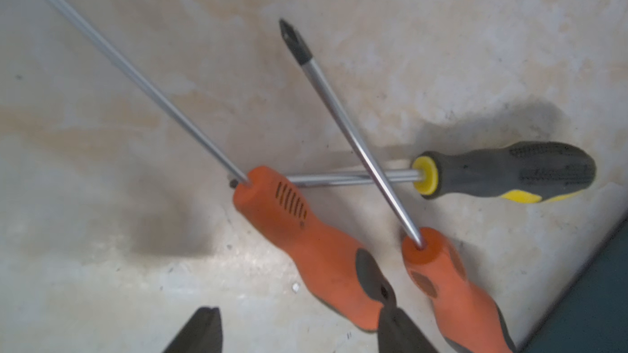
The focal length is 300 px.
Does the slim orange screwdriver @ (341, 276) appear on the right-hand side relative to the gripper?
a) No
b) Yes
b
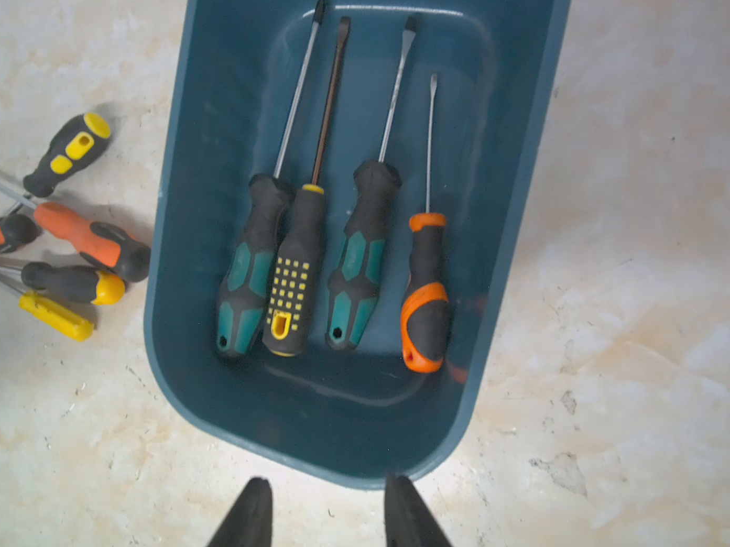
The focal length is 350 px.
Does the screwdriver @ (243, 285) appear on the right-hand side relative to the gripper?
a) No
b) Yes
a
